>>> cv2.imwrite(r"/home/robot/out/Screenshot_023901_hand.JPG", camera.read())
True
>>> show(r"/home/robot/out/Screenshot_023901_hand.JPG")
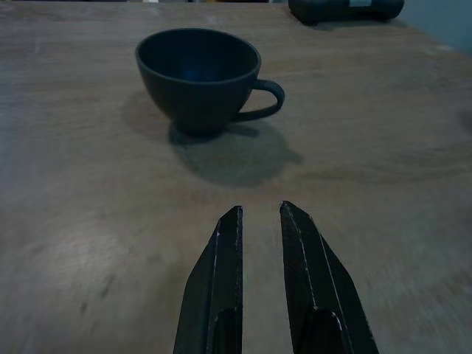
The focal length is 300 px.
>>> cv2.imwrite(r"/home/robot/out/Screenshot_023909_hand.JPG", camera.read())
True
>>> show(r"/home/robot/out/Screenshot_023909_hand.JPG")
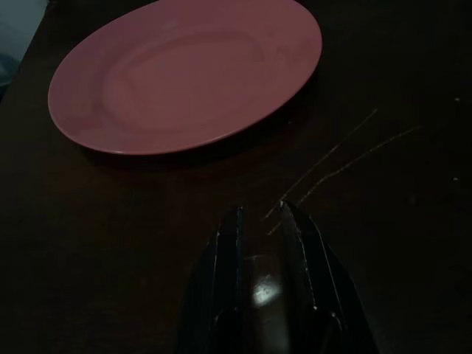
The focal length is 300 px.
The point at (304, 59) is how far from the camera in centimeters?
roughly 17.4 cm
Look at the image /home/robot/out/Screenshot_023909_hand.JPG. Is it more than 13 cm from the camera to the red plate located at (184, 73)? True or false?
true
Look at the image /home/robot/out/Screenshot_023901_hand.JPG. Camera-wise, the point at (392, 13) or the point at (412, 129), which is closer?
the point at (412, 129)
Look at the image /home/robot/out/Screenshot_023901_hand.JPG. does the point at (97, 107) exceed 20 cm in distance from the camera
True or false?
true
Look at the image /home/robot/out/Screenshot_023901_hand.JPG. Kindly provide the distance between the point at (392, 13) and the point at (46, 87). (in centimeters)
roughly 55.1 cm
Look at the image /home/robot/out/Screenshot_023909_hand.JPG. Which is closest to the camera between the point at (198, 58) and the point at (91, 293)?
the point at (91, 293)
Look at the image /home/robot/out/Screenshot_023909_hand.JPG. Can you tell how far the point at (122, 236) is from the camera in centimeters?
roughly 14.2 cm
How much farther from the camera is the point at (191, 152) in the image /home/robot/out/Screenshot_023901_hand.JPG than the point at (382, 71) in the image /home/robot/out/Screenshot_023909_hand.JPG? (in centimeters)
6.3 cm
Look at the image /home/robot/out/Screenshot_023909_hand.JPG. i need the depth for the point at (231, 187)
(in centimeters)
roughly 15.0 cm
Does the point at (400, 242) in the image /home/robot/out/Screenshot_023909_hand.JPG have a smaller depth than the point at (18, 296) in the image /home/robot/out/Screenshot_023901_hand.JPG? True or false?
true
